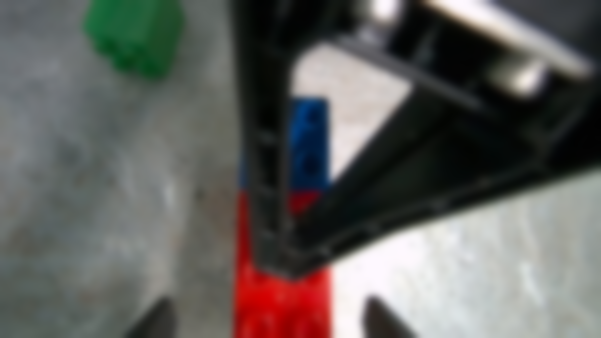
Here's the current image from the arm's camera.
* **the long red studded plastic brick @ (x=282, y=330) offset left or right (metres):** right 0.004
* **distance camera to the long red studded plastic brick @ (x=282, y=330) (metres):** 0.085
